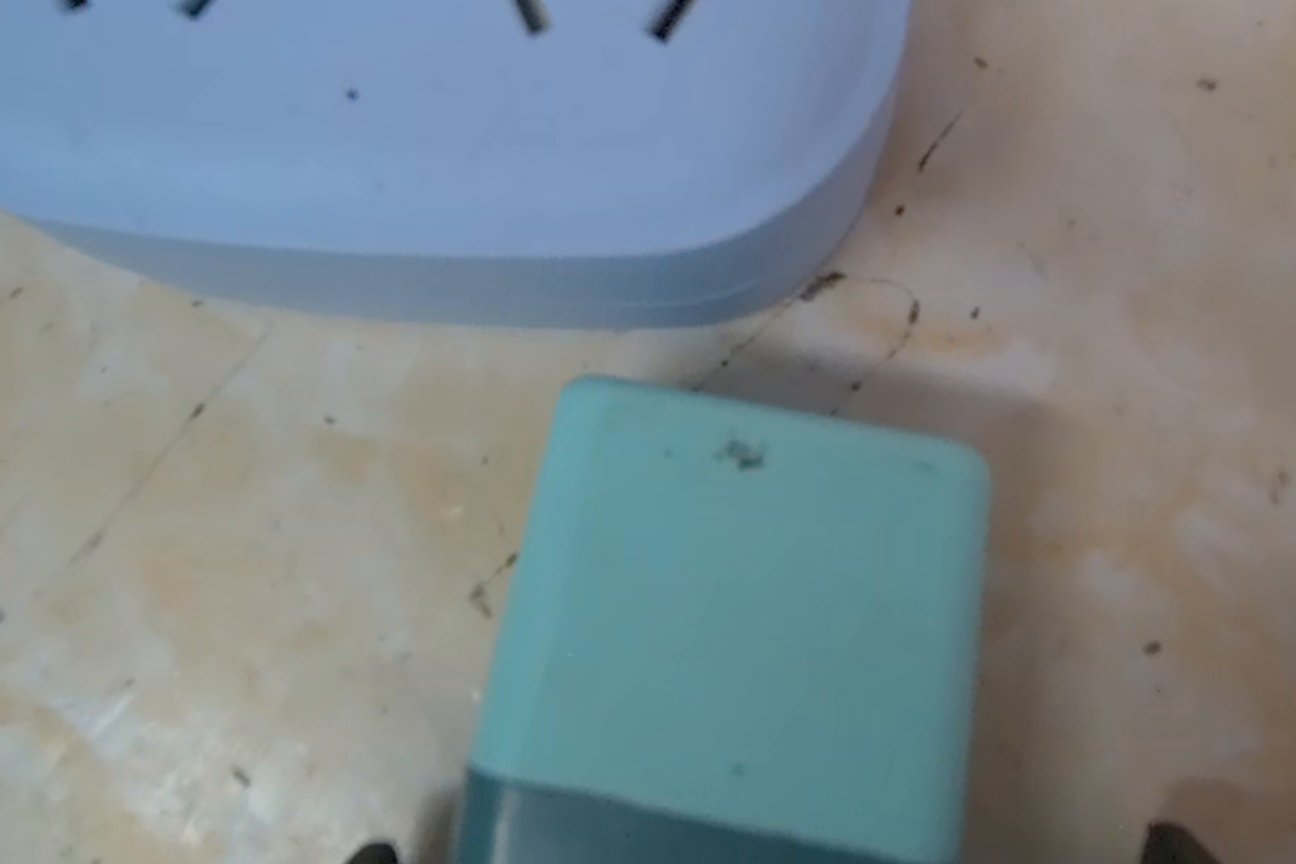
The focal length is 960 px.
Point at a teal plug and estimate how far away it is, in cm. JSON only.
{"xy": [734, 649], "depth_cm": 8.0}
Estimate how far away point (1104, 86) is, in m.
0.115
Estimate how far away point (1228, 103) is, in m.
0.115
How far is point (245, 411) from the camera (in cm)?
11.0
